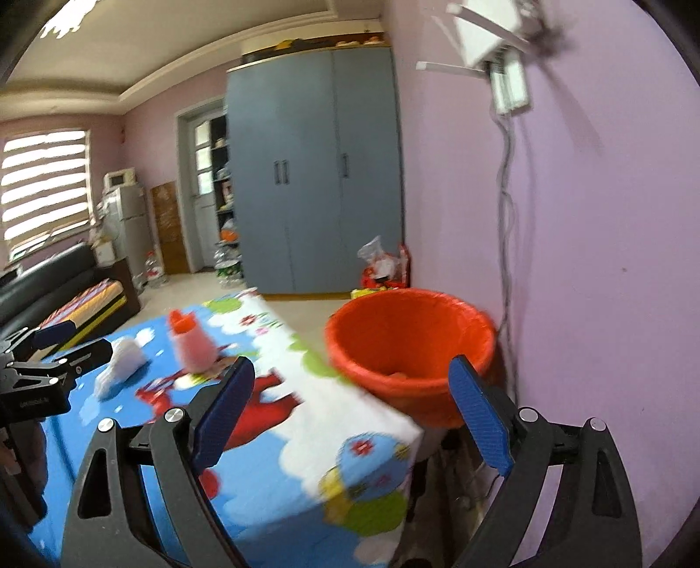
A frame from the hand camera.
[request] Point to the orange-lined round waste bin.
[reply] (411, 344)
